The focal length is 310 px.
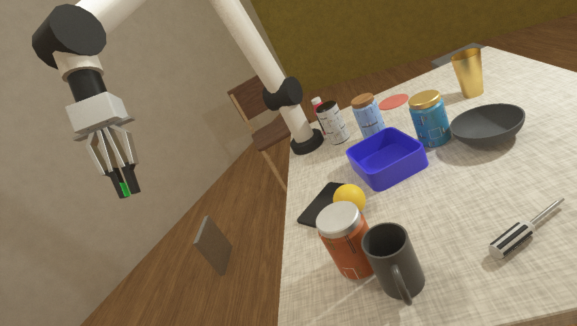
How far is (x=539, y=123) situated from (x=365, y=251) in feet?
1.580

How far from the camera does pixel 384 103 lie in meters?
1.020

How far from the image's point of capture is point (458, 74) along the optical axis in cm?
79.0

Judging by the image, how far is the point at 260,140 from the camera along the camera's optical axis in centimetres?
230.5

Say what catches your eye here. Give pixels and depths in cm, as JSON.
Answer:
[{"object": "phone", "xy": [318, 204], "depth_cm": 71.8}, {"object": "can", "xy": [333, 122], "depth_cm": 89.9}, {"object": "cup", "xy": [469, 71], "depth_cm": 76.7}, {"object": "coaster", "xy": [393, 102], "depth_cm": 99.6}]

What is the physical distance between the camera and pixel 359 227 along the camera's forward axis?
0.470m

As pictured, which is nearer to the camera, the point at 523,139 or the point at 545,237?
the point at 545,237

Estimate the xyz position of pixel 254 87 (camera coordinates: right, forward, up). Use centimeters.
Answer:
(-26.4, 240.5, 59.4)

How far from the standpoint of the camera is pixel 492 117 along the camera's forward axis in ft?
2.204

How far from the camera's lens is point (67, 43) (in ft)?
1.643

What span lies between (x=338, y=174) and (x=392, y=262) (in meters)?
0.402

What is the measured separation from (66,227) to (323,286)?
7.855ft

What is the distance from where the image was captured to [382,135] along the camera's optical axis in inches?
30.99

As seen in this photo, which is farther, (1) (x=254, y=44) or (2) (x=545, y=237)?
(1) (x=254, y=44)

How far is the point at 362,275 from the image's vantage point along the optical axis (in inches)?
19.61

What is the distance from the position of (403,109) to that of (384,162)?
27.7 centimetres

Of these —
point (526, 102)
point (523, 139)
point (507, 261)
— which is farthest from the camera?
point (526, 102)

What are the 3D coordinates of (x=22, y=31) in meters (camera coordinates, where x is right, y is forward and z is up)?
(-1.854, 2.142, 0.919)
